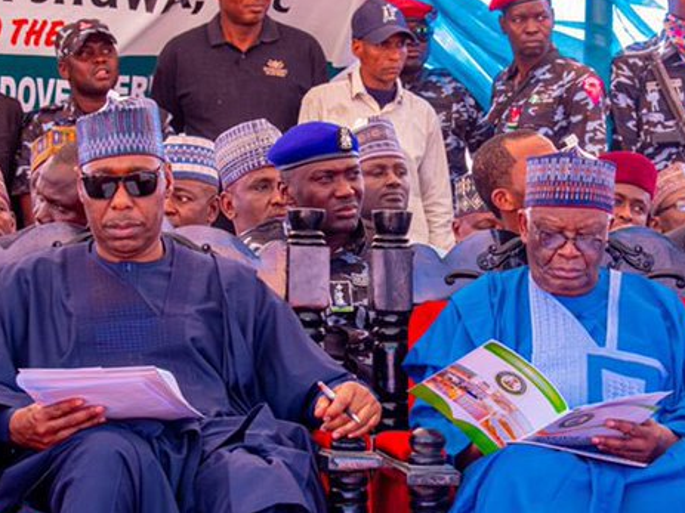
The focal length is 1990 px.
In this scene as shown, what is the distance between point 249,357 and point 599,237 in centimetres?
100

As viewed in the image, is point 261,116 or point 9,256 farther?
point 261,116

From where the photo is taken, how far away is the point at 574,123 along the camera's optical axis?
786 cm

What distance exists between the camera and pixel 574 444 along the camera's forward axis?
492cm

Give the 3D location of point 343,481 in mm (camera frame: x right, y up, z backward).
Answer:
(3, -541, -4791)

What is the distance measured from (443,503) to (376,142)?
2.36m

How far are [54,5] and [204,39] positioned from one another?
2.56 ft

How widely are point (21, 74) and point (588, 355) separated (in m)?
3.97

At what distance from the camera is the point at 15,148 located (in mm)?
7894

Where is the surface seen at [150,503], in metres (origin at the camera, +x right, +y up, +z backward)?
(-0.45, -0.58, -4.67)

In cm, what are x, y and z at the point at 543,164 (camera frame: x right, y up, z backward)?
(54, 25, -533)

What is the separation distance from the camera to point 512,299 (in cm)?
544

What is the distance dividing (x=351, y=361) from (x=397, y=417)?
0.32 meters

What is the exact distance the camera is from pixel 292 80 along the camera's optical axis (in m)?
8.23

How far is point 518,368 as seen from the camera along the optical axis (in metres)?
5.03

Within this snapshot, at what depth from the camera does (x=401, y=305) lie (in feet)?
18.1

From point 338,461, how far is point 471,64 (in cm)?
448

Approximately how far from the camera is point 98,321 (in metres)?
5.23

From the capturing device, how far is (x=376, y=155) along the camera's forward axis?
694cm

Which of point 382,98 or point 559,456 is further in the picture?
point 382,98
